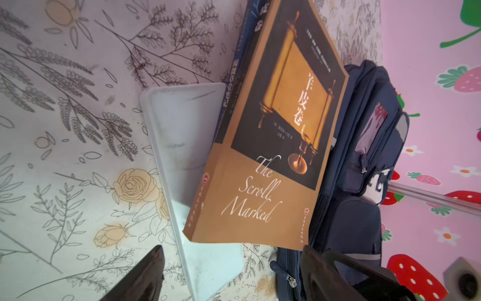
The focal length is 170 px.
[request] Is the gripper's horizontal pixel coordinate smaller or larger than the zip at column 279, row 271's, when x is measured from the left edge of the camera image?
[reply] smaller
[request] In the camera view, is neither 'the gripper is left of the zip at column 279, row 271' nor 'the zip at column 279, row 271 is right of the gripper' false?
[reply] yes
